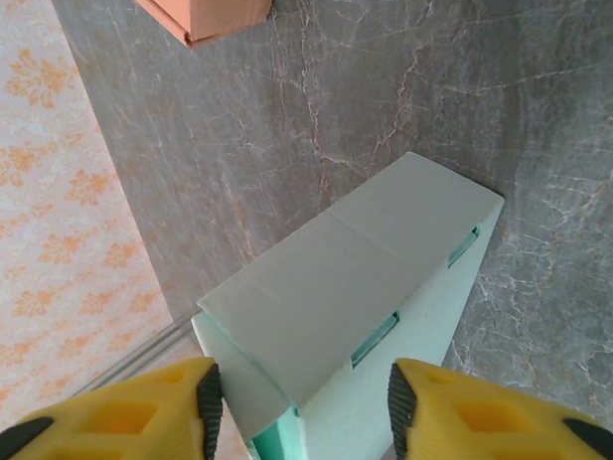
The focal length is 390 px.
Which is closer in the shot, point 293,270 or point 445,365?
point 293,270

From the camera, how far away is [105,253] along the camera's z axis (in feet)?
1.86

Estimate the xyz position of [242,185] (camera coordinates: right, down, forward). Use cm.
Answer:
(-4.4, -3.1, 26.7)

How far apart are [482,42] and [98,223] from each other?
534 millimetres

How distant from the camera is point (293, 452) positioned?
0.336ft

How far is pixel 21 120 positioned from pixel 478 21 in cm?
43.7

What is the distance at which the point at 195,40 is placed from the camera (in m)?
0.15

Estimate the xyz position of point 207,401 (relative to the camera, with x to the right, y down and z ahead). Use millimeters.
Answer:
(-20, 35, 79)

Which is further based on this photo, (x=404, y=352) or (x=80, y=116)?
(x=80, y=116)

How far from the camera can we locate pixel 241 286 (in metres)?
0.11

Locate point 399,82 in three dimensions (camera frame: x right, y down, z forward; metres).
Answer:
(0.034, -0.053, 0.140)

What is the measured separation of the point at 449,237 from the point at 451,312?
5.0 cm

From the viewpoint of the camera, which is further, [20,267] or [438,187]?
[20,267]

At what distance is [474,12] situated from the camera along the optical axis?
111 mm

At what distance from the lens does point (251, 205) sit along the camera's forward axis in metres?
0.27

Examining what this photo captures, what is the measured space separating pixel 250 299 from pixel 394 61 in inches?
3.81

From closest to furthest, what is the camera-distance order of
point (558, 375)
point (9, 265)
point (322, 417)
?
point (322, 417) → point (558, 375) → point (9, 265)

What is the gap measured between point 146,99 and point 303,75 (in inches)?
7.34

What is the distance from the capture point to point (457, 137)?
136 millimetres

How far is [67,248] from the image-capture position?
0.52 meters

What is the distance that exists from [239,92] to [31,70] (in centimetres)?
28.4

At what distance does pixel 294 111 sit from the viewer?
0.620 feet

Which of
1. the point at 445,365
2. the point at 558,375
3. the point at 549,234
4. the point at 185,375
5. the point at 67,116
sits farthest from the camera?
the point at 67,116
